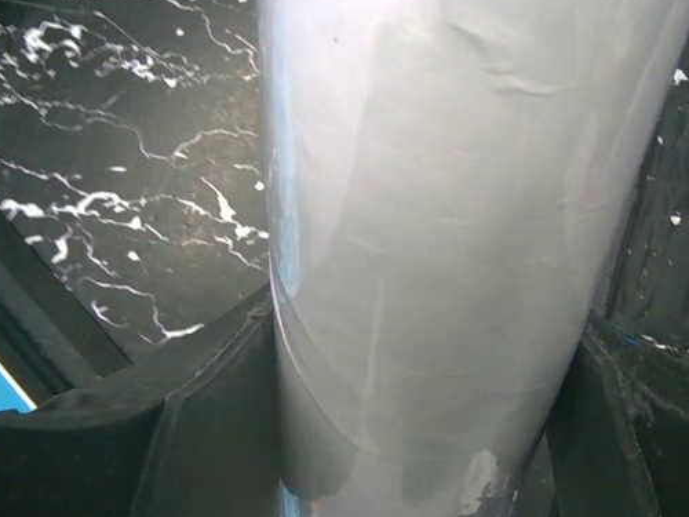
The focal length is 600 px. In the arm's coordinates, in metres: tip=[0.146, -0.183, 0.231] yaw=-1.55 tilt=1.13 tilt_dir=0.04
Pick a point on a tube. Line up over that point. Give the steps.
Tube: pixel (477, 4)
Spot straight below the gripper: (415, 289)
Error right in the picture ≈ 0.011 m
Error up in the picture ≈ 0.017 m
Picture right, in the arm's axes = (cos(yaw), sin(yaw)) = (cos(-1.55), sin(-1.55)) = (0.021, -1.000)
Picture up, in the arm's axes = (-sin(yaw), cos(yaw)) = (1.000, 0.021)
Move = error right × picture right + error up × picture up = 0.011 × (0.021, -1.000) + 0.017 × (1.000, 0.021) = (0.017, -0.011) m
Target = tip + move = (0.146, -0.183) + (0.017, -0.011) = (0.163, -0.194) m
Distance to move = √(0.017² + (-0.011)²) = 0.02025 m
Lined up already (within 0.02 m)? 0.02025 ≥ 0.02, so no
